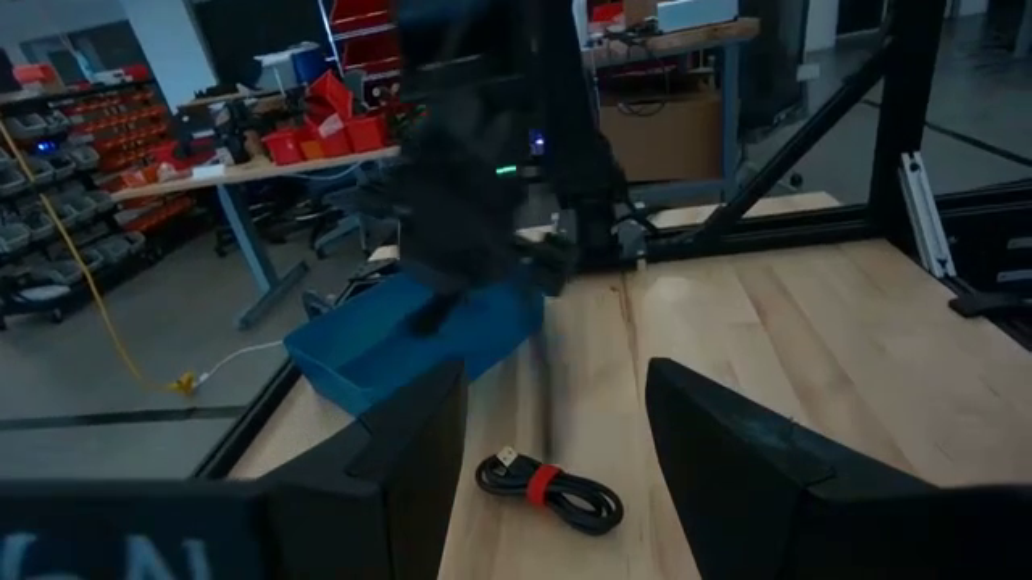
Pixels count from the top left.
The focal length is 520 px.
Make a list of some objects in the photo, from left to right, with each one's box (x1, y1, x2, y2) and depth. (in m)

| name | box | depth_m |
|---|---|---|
| grey storage bin | [3, 113, 47, 139] | 3.558 |
| grey storage bin | [23, 209, 56, 242] | 3.698 |
| grey storage bin | [26, 156, 55, 184] | 3.582 |
| grey storage bin | [31, 259, 82, 285] | 3.682 |
| grey storage bin | [47, 155, 76, 180] | 3.668 |
| grey storage bin | [69, 145, 100, 171] | 3.754 |
| grey storage bin | [92, 235, 131, 264] | 3.818 |
| wooden workbench | [113, 147, 400, 201] | 2.406 |
| wooden workbench | [232, 240, 1032, 580] | 0.506 |
| red plastic bin | [263, 129, 305, 166] | 2.342 |
| blue plastic bin | [284, 272, 543, 416] | 0.633 |
| red plastic bin | [345, 114, 389, 153] | 2.251 |
| coiled black cable | [476, 448, 624, 535] | 0.382 |
| wooden workbench | [582, 18, 759, 68] | 2.102 |
| cardboard box | [600, 92, 722, 182] | 2.280 |

